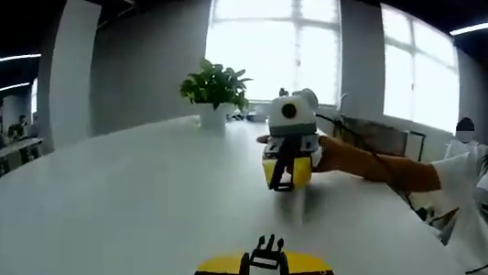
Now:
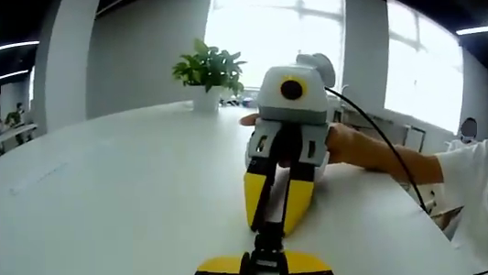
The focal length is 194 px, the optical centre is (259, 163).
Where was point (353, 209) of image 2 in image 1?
[355, 215]
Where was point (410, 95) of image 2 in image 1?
[408, 99]
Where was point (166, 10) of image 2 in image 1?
[166, 25]
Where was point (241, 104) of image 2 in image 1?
[245, 118]
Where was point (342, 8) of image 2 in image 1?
[338, 17]
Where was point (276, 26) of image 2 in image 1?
[274, 38]
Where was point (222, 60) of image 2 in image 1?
[228, 77]
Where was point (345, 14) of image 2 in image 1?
[341, 22]
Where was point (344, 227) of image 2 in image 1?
[348, 229]
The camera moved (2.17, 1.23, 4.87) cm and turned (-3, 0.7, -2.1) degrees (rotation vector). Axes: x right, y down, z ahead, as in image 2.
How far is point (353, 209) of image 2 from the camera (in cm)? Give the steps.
Match in image 1: (355, 215)
Lens distortion: too large to triangulate
Estimated depth ≈ 18.7 cm
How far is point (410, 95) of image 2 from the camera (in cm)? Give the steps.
Match in image 1: (408, 99)
Lens distortion: too large to triangulate
Estimated depth ≈ 189.2 cm
